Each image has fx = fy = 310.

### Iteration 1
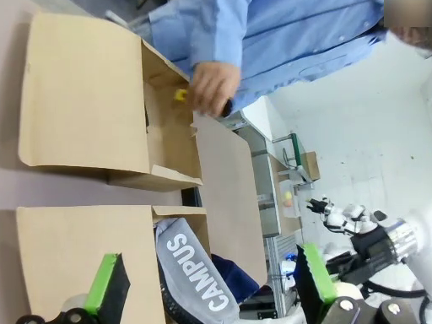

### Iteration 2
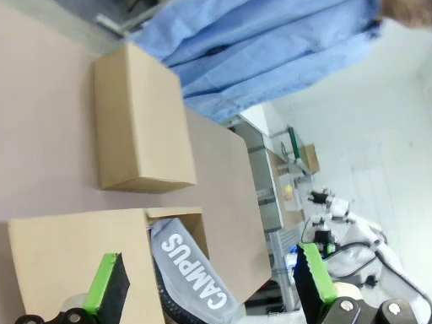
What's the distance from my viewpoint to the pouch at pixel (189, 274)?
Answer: Roughly 0.497 m
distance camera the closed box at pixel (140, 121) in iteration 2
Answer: Roughly 0.468 m
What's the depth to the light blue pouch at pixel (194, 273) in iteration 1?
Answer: Roughly 0.499 m
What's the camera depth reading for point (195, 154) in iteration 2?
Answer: Roughly 0.815 m
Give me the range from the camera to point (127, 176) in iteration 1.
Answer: Roughly 0.455 m
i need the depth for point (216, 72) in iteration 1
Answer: Roughly 0.531 m
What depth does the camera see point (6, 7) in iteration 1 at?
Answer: Roughly 0.322 m
